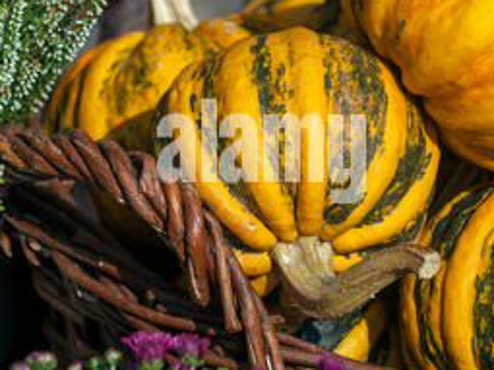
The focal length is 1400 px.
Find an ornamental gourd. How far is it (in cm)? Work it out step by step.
Pixel: (303, 163)
Endpoints: (217, 55), (392, 279)
Apparent span = √((392 - 217)² + (279 - 55)²) = 284 px
Real span ≈ 14.7 cm
Distance from the camera = focal length · real span / apparent span = 1400 · 14.7 / 284 = 72.5 cm
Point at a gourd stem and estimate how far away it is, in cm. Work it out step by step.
Pixel: (347, 283)
Endpoints: (281, 281), (438, 266)
Apparent span = √((438 - 281)² + (281 - 266)²) = 158 px
Real span ≈ 8.0 cm
Distance from the camera = focal length · real span / apparent span = 1400 · 8.0 / 158 = 70.9 cm
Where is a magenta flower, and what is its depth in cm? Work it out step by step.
Pixel: (150, 345)
Endpoints: (126, 345), (175, 345)
Apparent span = 175 - 126 = 49 px
Real span ≈ 2.2 cm
Distance from the camera = focal length · real span / apparent span = 1400 · 2.2 / 49 = 62.9 cm
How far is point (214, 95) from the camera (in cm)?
73.1
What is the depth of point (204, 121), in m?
0.727
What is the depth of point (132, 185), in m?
0.688
